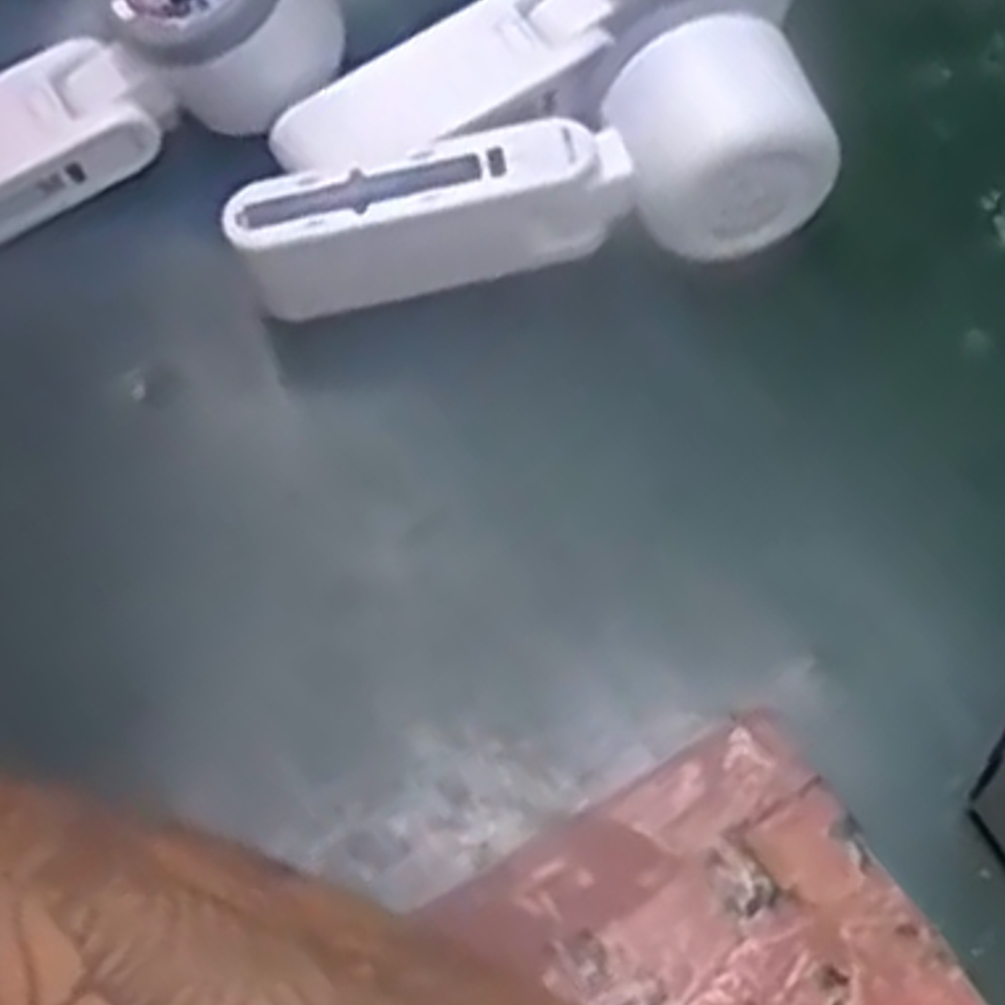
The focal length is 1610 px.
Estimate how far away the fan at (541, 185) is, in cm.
46.0
